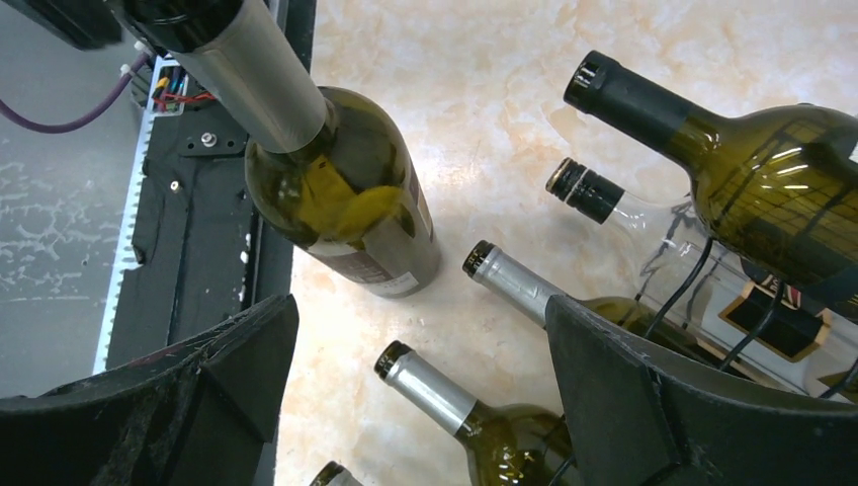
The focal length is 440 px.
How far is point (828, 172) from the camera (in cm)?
18.0
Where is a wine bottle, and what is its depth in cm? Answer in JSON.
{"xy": [513, 435], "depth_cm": 26.5}
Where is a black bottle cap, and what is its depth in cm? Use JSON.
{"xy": [484, 247], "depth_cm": 30.2}
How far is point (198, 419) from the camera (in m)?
0.085
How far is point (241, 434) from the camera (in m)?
0.105
